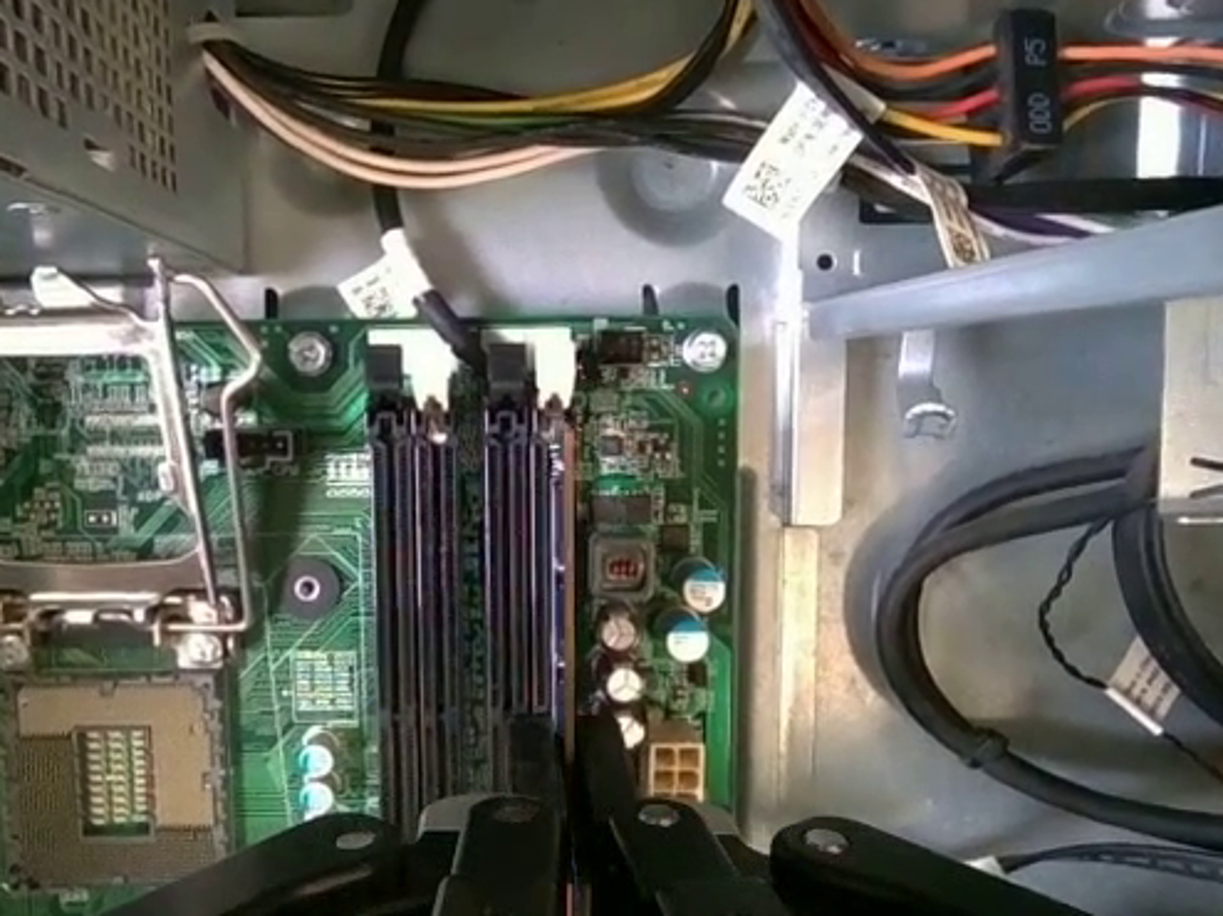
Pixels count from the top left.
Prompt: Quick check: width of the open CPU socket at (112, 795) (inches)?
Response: About 1.6 in

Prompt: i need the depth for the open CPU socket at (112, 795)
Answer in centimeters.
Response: About 18.6 cm

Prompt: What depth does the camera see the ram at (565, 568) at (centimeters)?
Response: About 16.4 cm

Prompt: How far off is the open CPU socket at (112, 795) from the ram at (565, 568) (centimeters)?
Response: About 9.9 cm

